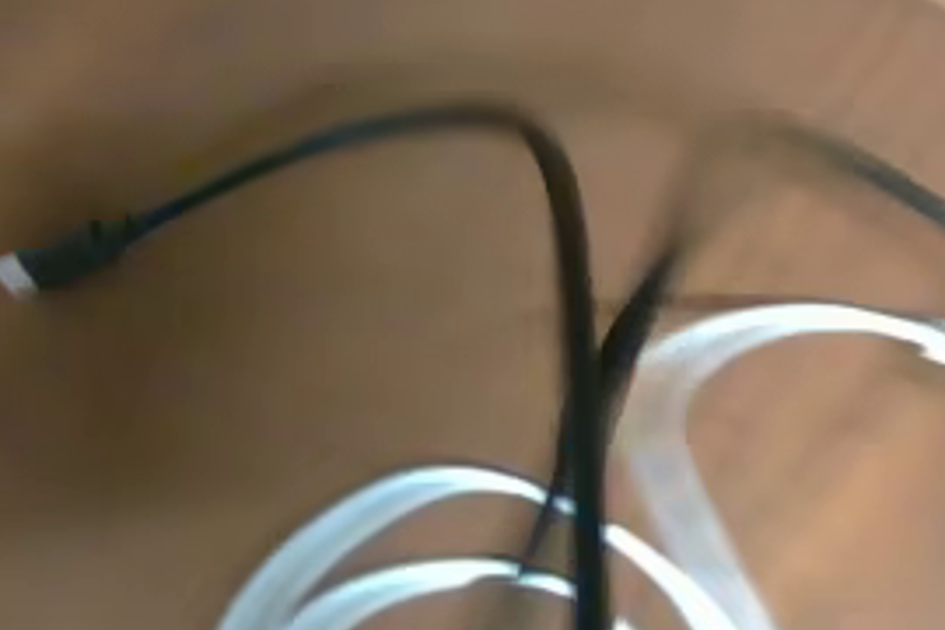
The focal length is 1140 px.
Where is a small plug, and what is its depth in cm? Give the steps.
Location: (40, 267)
Edge pixels: (3, 282), (127, 236)
Apparent size = √((127 − 3)² + (282 − 236)²) = 132 px
Actual size ≈ 2.8 cm
Depth = focal length × actual size ÷ apparent size = 1140 × 2.8 ÷ 132 = 24.2 cm
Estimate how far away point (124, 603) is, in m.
0.228
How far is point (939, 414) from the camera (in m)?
0.250
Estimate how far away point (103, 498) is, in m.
0.233
